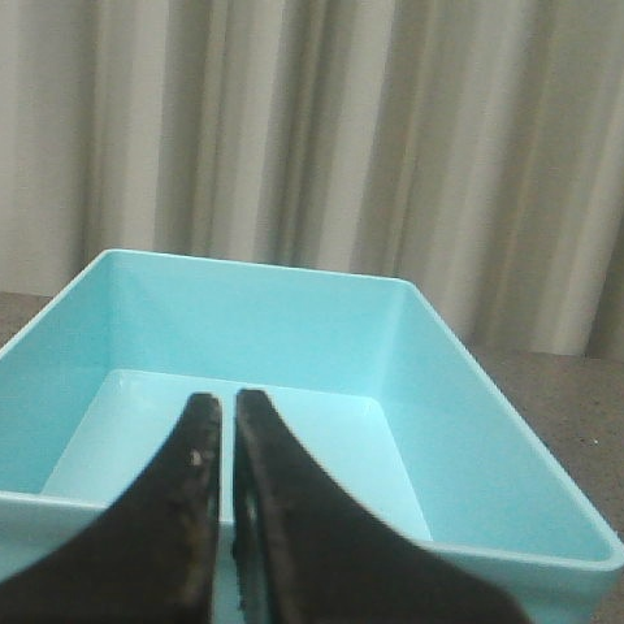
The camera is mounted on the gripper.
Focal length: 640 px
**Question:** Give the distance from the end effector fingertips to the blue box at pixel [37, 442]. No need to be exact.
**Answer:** approx. 262 millimeters

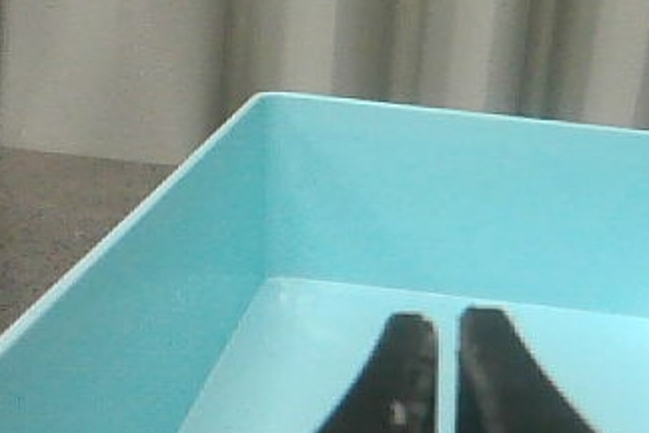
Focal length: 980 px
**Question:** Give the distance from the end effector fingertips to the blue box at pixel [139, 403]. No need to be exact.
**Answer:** approx. 251 millimeters

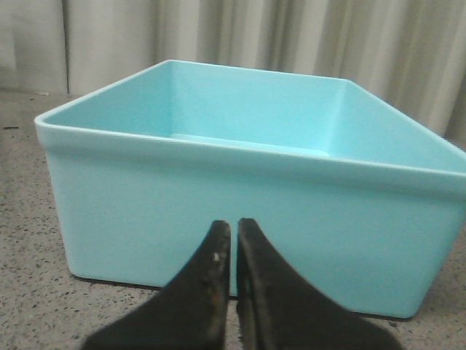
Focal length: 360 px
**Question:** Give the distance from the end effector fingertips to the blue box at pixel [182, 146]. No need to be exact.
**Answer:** approx. 80 millimeters

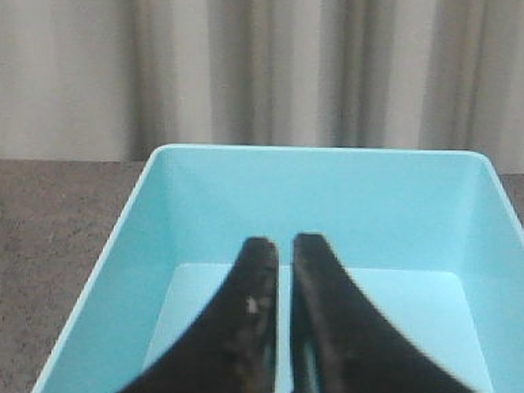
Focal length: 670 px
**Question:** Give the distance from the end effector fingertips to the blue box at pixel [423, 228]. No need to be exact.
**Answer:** approx. 400 millimeters

